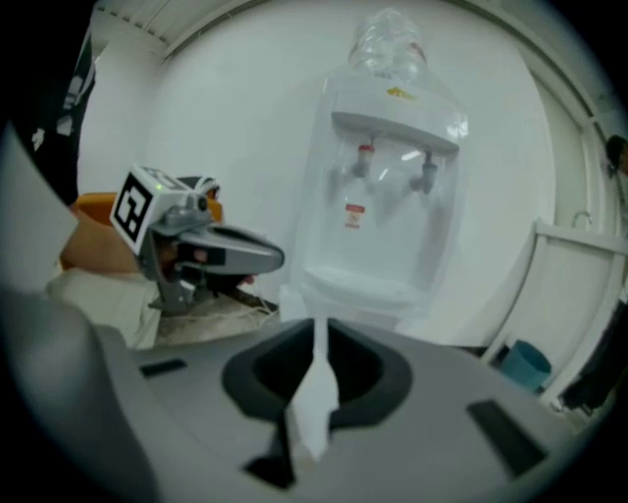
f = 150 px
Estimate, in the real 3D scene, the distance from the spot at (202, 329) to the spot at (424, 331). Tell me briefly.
Straight line: 100.7 cm.
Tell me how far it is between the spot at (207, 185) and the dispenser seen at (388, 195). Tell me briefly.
It's about 79.3 cm.
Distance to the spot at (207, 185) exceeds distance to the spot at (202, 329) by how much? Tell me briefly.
Roughly 8.6 cm.
